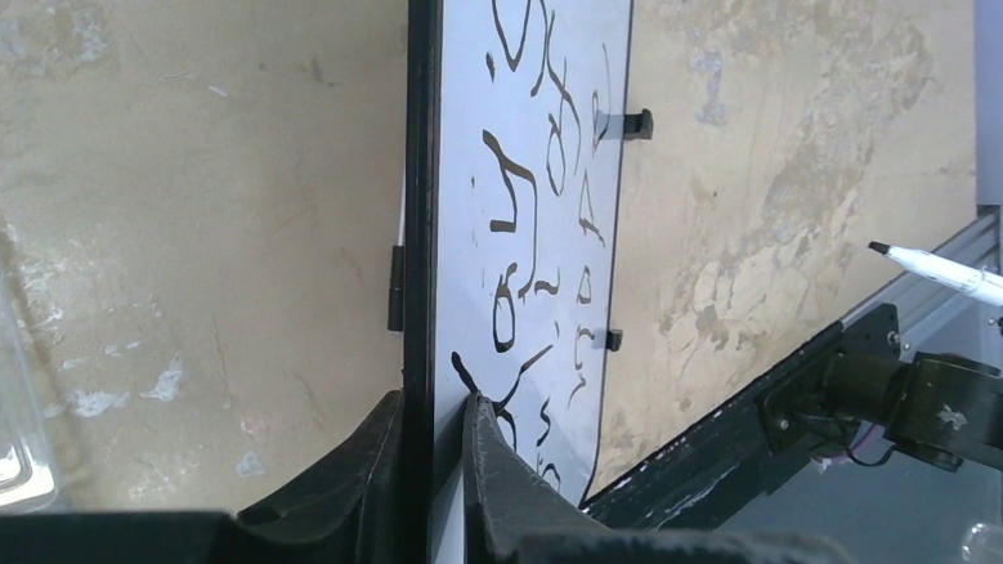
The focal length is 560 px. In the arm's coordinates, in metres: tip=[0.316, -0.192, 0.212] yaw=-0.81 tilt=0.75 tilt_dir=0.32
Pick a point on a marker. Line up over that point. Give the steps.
Marker: at (974, 282)
Spot straight below the gripper: (323, 299)
Error right in the image ≈ 0.180 m
Error up in the image ≈ 0.030 m
Image right, in the arm's axes = (cos(yaw), sin(yaw)) = (cos(-0.81), sin(-0.81)) = (0.689, -0.724)
Image up, in the arm's axes = (-sin(yaw), cos(yaw)) = (0.724, 0.689)
Move = error right × image right + error up × image up = 0.180 × (0.689, -0.724) + 0.030 × (0.724, 0.689) = (0.146, -0.110) m
Goal = tip + move = (0.316, -0.192) + (0.146, -0.110) = (0.462, -0.302) m
Length of the move = √(0.146² + (-0.110)²) = 0.183 m
Lined up before moving (within 0.02 m)? 0.183 ≥ 0.02, so no
